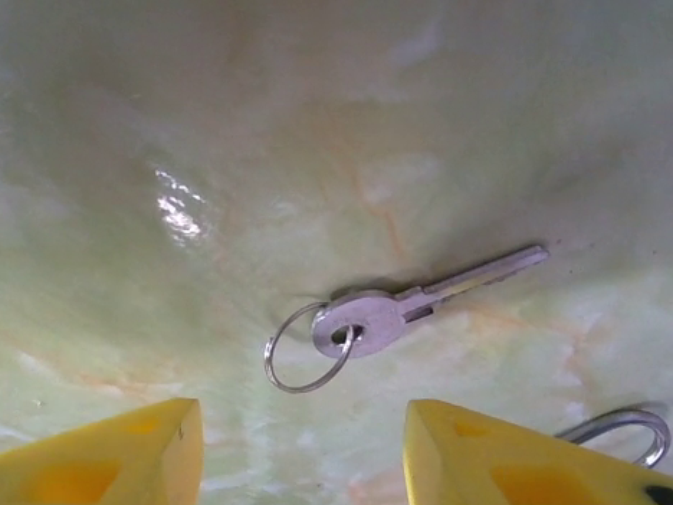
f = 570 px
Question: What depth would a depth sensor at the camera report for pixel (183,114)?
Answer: 0.067 m

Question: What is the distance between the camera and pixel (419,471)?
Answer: 0.088 m

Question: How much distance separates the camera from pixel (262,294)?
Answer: 0.093 m

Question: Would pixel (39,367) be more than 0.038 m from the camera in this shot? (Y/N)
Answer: Y

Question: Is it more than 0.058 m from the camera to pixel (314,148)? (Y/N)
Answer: Y

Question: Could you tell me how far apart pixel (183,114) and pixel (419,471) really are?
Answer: 0.062 m

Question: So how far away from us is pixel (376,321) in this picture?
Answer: 0.104 m

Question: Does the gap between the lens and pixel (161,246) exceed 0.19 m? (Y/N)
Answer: N

